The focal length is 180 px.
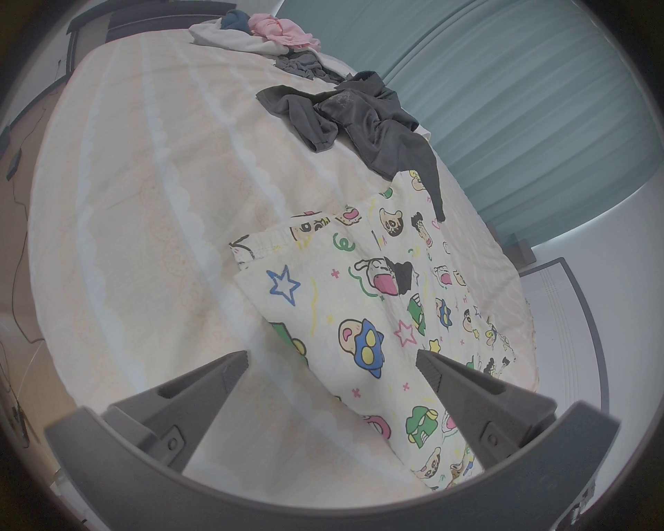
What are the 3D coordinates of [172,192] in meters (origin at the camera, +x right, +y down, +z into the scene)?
(-0.121, -0.056, 0.102)

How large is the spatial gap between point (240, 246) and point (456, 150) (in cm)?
153.6

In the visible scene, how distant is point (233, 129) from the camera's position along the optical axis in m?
0.152

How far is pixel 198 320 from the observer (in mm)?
88

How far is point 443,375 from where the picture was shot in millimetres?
60

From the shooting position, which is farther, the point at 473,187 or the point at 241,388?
the point at 473,187

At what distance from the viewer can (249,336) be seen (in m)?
0.101

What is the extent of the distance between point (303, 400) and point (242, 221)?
0.450ft

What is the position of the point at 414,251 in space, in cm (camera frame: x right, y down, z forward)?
(11.8, -2.1, 24.2)

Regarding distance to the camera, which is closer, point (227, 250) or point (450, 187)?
point (227, 250)

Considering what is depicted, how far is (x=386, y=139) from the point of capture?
0.830ft

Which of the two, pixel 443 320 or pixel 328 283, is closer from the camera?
pixel 328 283

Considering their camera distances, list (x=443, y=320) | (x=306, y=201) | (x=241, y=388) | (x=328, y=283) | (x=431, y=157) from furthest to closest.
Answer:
(x=431, y=157) → (x=443, y=320) → (x=306, y=201) → (x=328, y=283) → (x=241, y=388)

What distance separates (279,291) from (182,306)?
6.3 cm

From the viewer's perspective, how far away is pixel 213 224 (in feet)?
0.375

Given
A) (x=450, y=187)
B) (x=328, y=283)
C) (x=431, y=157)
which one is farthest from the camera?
(x=450, y=187)

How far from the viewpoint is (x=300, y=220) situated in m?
0.154

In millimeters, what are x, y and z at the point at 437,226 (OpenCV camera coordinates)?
(196, -72, 298)

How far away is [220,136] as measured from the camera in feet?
0.460

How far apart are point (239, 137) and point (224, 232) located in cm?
12.1

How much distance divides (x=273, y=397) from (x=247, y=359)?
0.098 feet

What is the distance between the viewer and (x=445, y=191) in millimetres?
554

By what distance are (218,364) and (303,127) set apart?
251 millimetres
